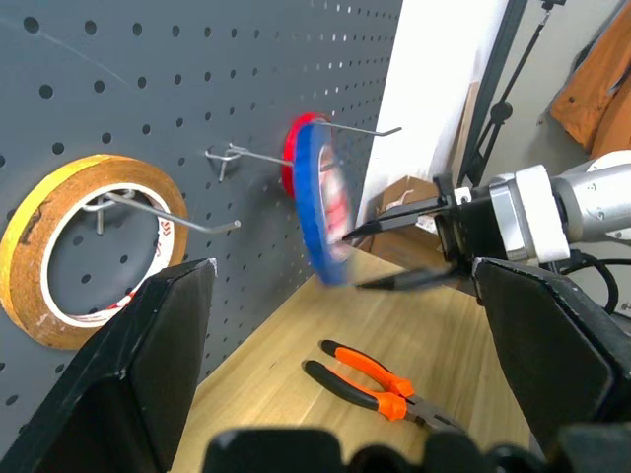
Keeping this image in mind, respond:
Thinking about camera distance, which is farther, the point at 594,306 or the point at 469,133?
the point at 469,133

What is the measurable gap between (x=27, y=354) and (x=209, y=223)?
5.30 inches

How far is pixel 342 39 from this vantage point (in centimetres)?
36.5

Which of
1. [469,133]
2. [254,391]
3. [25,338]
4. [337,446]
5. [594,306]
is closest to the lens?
[337,446]

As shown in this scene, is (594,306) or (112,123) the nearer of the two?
(594,306)

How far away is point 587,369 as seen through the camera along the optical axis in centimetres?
6.5

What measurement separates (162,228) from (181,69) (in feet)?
0.302

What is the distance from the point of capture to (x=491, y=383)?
1.360ft

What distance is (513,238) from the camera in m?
0.246

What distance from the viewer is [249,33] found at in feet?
0.832

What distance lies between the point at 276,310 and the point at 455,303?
24.4 cm

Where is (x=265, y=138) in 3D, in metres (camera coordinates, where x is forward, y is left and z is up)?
(0.310, 0.039, 0.080)

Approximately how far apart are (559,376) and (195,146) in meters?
0.229

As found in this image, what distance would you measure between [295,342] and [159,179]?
26.2 centimetres

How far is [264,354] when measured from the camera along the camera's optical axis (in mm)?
403

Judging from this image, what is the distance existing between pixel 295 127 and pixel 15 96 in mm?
220

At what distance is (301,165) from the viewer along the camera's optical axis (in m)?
0.280

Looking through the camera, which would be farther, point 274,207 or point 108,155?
point 274,207

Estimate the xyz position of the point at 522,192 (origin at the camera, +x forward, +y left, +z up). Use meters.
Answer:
(0.244, -0.131, 0.029)

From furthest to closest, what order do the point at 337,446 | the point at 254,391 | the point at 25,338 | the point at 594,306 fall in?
1. the point at 254,391
2. the point at 25,338
3. the point at 594,306
4. the point at 337,446

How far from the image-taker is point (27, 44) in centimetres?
14.7

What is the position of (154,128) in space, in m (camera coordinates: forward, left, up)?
(0.213, 0.088, 0.060)

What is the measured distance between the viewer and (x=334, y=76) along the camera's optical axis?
376mm
